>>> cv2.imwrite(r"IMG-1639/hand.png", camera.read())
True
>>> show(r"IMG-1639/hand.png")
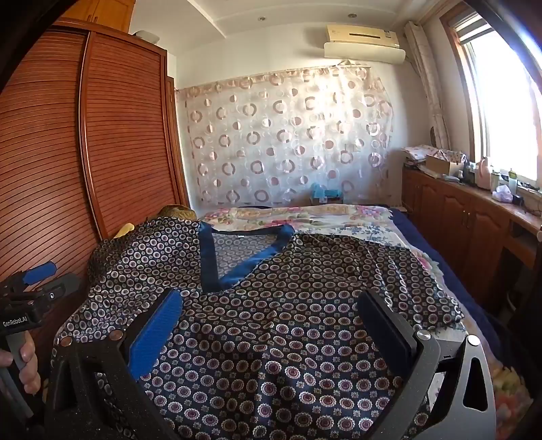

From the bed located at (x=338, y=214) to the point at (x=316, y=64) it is 160.0 centimeters.
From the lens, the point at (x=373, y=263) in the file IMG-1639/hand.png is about 33.4 centimeters away.
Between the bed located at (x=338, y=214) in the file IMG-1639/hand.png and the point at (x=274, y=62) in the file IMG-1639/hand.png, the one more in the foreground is the bed located at (x=338, y=214) in the file IMG-1639/hand.png.
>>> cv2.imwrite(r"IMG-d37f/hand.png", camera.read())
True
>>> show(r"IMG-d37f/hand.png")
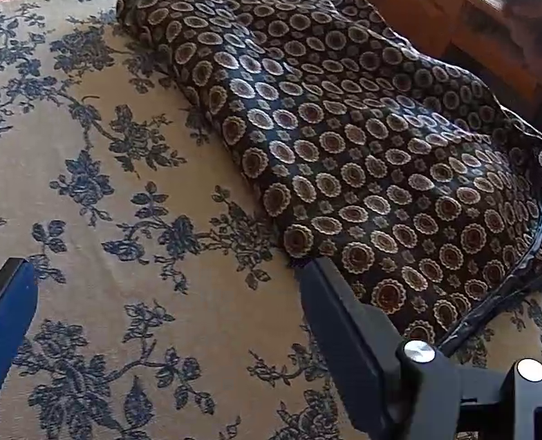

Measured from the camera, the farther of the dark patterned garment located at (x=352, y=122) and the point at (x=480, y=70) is the point at (x=480, y=70).
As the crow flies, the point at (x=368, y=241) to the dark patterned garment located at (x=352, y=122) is 9.5 centimeters.
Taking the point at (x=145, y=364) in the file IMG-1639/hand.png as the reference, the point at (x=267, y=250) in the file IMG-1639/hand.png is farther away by 39.1 centimeters.
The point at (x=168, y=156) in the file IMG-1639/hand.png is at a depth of 127.2 centimeters.
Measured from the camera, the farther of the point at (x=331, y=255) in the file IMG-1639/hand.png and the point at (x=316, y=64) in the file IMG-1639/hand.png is the point at (x=316, y=64) in the file IMG-1639/hand.png.
